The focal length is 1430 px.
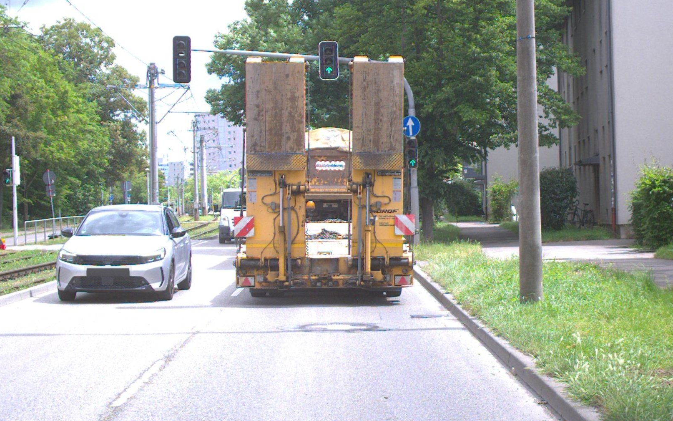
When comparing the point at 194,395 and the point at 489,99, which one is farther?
the point at 489,99

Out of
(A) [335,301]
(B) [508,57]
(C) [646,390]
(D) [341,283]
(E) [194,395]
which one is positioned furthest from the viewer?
(B) [508,57]

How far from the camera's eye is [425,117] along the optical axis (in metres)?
40.1

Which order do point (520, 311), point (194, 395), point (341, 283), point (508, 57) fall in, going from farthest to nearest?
point (508, 57), point (341, 283), point (520, 311), point (194, 395)

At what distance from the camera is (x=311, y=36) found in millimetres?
47207

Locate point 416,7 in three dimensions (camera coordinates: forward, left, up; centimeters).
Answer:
(3979, -223, 562)

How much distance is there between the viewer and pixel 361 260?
65.1 ft

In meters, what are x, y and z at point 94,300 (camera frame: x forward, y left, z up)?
(21.54, 3.64, -1.35)

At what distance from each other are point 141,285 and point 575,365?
11.3m

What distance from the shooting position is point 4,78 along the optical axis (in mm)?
67296

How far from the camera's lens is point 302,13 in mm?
50461

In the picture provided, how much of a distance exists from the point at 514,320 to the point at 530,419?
523 centimetres

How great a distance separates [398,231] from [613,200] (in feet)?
102

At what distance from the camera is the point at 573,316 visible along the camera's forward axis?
15216mm

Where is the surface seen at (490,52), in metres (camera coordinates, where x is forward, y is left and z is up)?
(39.12, -4.22, 4.30)

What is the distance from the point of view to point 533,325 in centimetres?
1444

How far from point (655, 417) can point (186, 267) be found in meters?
14.2

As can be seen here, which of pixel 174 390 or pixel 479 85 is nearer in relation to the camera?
pixel 174 390

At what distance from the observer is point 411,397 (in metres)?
11.0

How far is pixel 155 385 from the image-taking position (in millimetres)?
11704

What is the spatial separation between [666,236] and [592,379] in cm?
2712

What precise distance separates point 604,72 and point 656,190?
577 inches

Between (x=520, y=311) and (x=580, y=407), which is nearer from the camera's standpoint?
(x=580, y=407)
